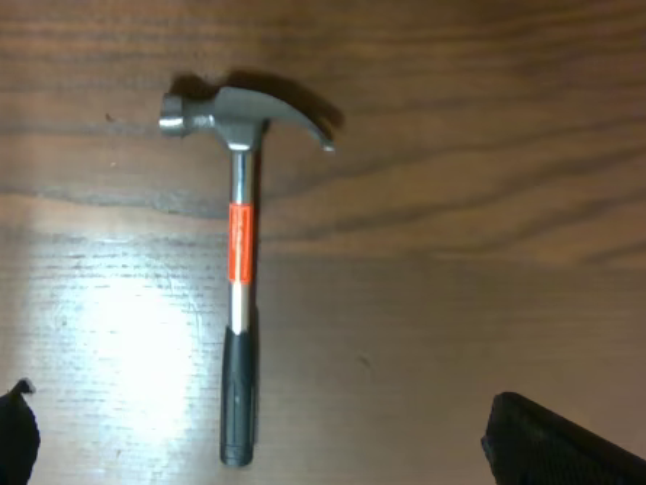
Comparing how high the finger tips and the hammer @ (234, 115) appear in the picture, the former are lower.
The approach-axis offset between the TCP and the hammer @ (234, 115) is 11 cm.
